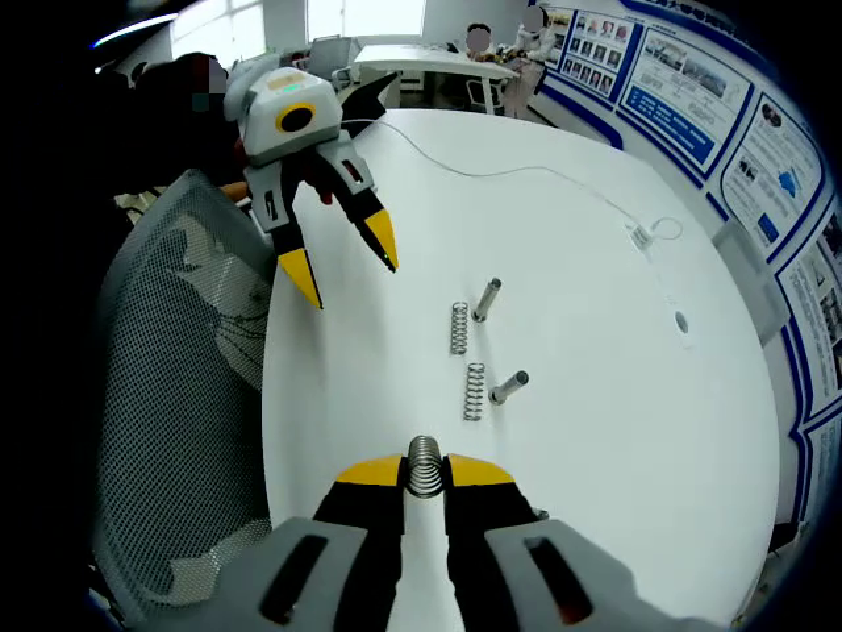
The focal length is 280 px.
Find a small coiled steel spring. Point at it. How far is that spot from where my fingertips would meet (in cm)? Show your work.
Where the fingertips would meet: pixel (434, 451), depth ≈ 12.5 cm
Small coiled steel spring: pixel (475, 382), depth ≈ 25.0 cm
Ahead = object depth - fingertip depth = 25.0 - 12.5 = 12.5 cm
Right of the fingertips ≈ 4.2 cm
Down from the fingertips ≈ -0.8 cm
Straight-line distance = sqrt(ahead^2 + right^2 + down^2) = sqrt(12.5^2 + 4.2^2 + (-0.8)^2) = 13.2 cm
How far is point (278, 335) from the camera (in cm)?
25.6
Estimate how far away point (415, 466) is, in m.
0.10
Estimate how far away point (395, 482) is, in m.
0.08
